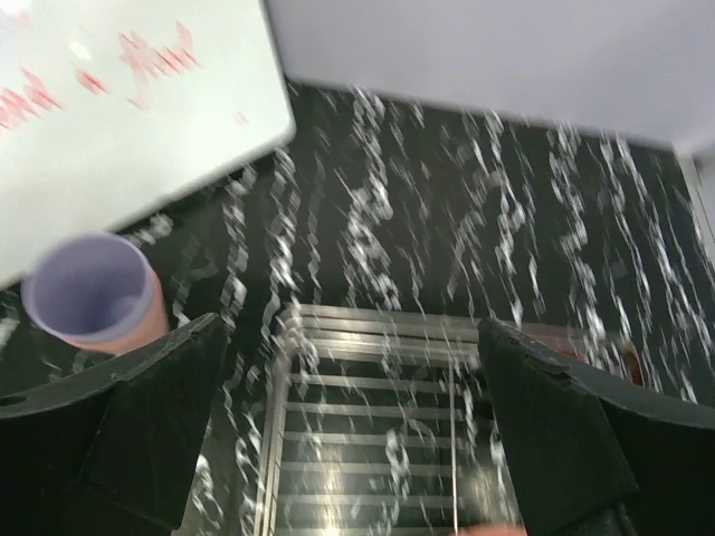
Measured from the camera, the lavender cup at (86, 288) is 38 cm away.
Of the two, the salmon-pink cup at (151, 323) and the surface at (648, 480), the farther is the salmon-pink cup at (151, 323).
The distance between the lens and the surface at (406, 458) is 50 cm.
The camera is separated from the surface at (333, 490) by 47 cm.
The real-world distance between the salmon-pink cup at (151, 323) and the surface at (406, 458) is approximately 31 cm.
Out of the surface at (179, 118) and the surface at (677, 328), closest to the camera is the surface at (179, 118).
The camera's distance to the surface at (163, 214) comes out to 53 cm.
